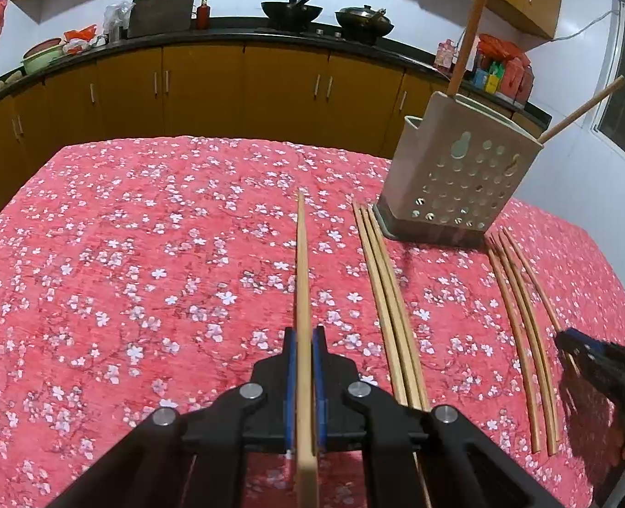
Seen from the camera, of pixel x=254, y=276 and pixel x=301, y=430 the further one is pixel x=254, y=276.
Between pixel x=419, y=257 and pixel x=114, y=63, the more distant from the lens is pixel x=114, y=63.
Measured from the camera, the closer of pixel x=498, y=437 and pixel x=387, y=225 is pixel x=498, y=437.
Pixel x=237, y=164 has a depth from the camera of 305 mm.
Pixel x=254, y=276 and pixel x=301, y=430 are 135 mm apart.
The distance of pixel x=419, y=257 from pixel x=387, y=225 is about 43 mm.
